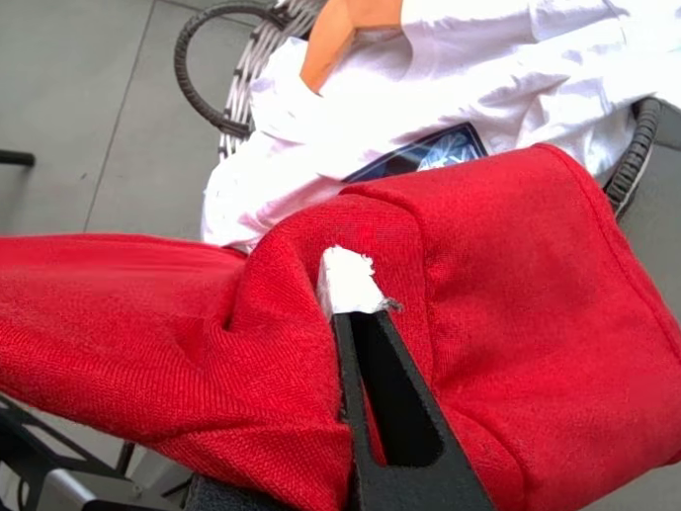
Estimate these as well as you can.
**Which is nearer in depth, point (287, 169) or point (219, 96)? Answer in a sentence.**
Point (287, 169) sits closer.

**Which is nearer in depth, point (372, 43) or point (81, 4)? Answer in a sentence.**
Point (372, 43) sits closer.

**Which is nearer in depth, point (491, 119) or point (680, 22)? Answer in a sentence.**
Point (680, 22) sits closer.

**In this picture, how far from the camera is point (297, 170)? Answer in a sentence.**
The depth is 61.8 cm.

